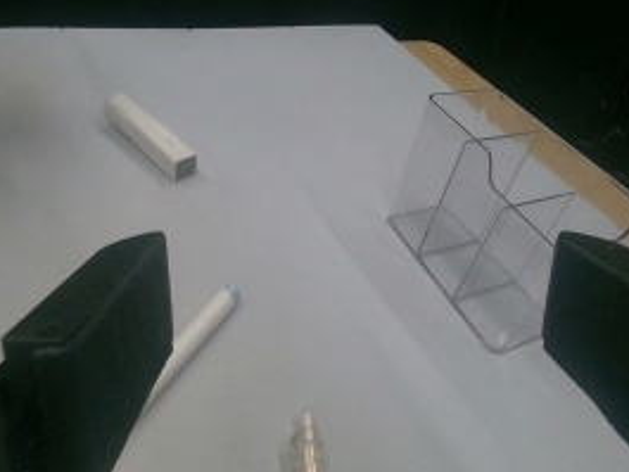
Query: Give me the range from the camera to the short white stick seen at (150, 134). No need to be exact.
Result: 364 millimetres
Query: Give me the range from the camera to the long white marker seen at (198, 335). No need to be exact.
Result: 268 millimetres
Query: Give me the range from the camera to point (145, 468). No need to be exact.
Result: 222 millimetres
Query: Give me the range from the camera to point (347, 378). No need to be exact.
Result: 275 millimetres
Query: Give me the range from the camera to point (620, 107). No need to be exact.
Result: 1672 millimetres
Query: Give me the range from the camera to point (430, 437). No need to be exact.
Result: 260 millimetres
